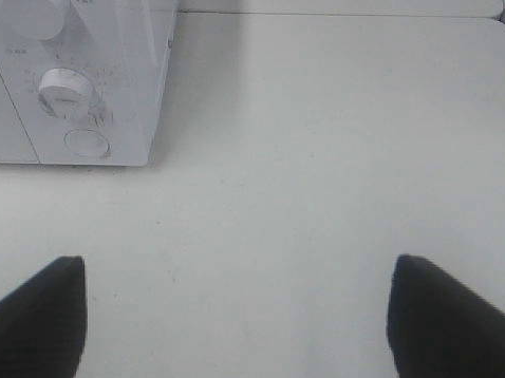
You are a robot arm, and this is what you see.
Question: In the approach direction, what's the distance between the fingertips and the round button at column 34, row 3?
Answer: 22.3 cm

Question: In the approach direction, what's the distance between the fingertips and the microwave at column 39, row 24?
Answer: 23.0 cm

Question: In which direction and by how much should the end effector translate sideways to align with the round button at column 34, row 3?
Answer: left by 11.5 cm

